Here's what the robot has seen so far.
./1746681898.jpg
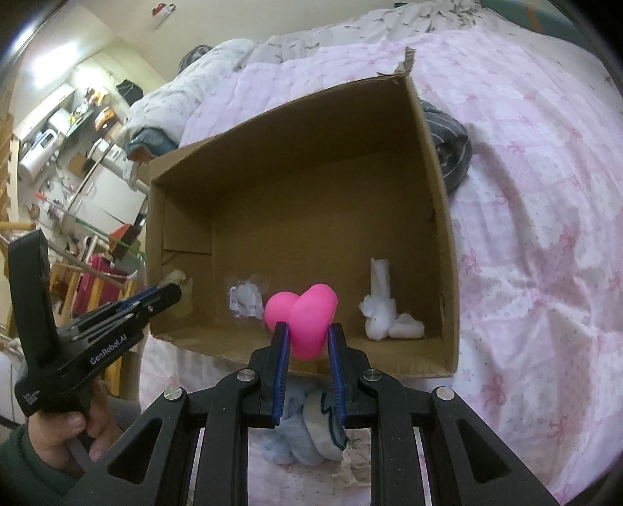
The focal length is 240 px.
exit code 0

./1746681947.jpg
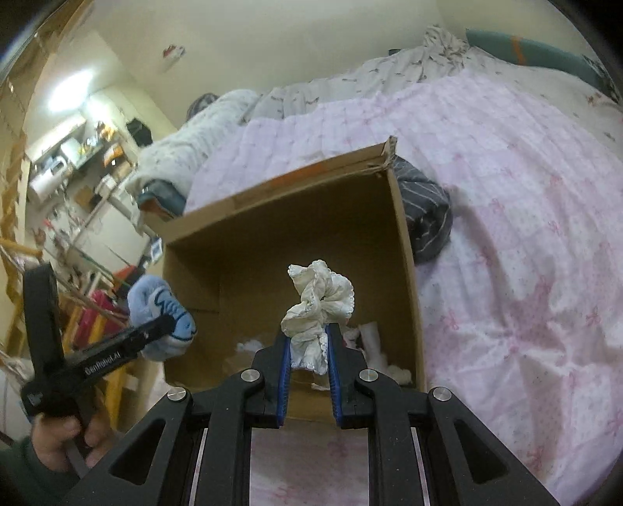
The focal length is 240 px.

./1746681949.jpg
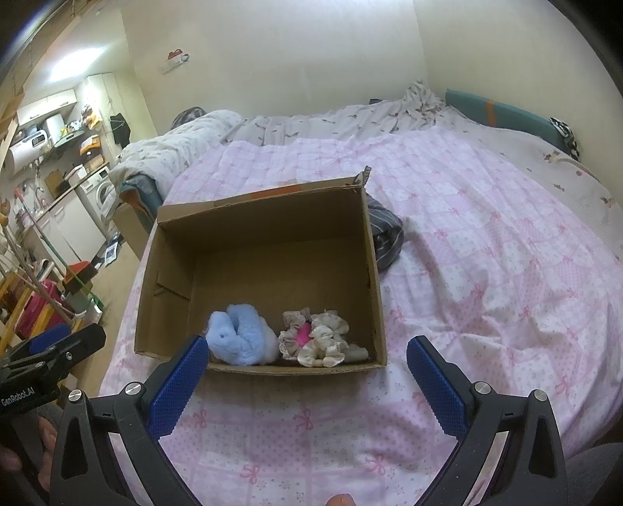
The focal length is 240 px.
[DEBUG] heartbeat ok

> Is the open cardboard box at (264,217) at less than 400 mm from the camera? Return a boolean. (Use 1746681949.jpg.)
true
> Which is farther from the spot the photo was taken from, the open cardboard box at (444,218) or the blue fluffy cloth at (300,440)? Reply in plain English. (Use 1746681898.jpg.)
I'd go with the blue fluffy cloth.
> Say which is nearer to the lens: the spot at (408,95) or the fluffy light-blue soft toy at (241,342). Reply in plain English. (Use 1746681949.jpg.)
That's the fluffy light-blue soft toy at (241,342).
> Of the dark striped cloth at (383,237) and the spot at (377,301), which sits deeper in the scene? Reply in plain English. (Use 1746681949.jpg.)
Probably the dark striped cloth at (383,237).
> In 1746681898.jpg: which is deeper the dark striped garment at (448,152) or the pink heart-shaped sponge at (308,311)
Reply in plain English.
Probably the dark striped garment.
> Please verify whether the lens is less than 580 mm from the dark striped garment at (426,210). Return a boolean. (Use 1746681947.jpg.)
true
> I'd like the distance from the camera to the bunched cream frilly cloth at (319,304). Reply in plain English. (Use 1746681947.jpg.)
About 114 mm.
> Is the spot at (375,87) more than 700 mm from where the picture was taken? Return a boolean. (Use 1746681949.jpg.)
true
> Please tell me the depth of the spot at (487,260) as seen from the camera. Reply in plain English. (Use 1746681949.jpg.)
I'd estimate 284 mm.
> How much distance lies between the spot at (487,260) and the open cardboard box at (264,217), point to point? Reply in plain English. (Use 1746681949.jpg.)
About 323 mm.
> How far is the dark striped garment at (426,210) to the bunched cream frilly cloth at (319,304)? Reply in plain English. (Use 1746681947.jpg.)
Just about 197 mm.
